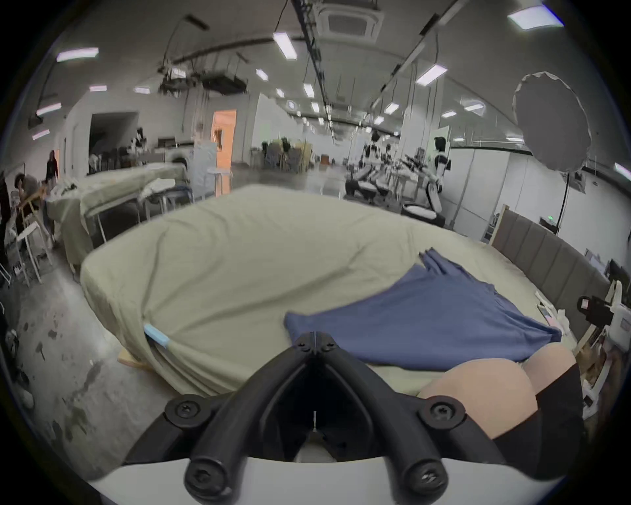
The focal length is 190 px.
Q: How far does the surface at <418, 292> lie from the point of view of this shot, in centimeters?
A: 37.7 cm
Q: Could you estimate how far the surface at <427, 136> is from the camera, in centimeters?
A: 472.1 cm
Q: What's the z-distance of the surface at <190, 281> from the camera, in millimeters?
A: 291 mm
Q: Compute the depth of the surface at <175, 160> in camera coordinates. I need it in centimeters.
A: 188.2 cm
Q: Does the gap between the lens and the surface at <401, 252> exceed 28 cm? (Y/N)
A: Y
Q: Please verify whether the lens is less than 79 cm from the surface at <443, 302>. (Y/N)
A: Y
